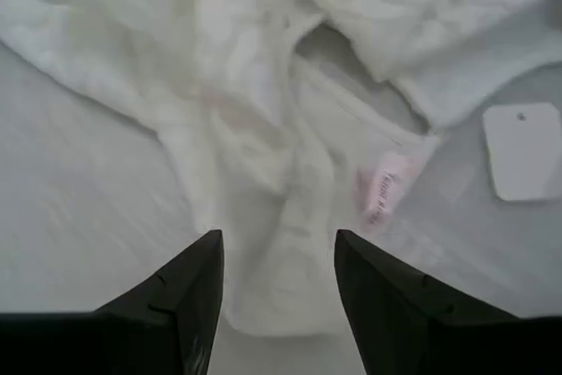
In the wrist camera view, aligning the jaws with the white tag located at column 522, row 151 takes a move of 12.9 cm right and 1.4 cm up.
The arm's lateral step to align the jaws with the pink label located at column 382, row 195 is 5.8 cm right.
